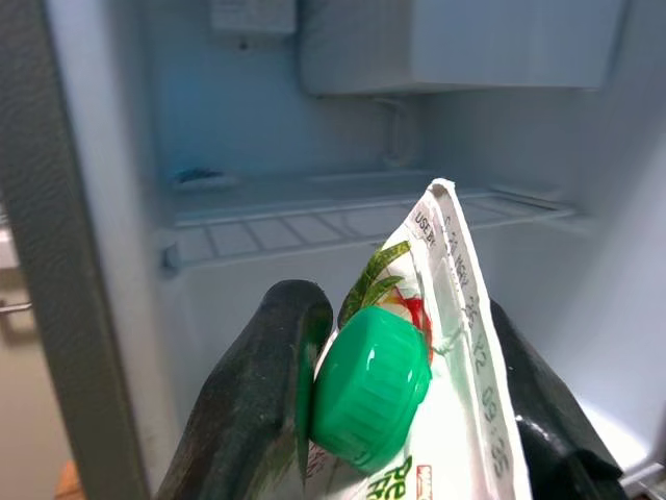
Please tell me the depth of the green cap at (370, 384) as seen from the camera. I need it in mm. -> 69 mm
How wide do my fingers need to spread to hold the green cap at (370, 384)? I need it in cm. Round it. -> 2 cm
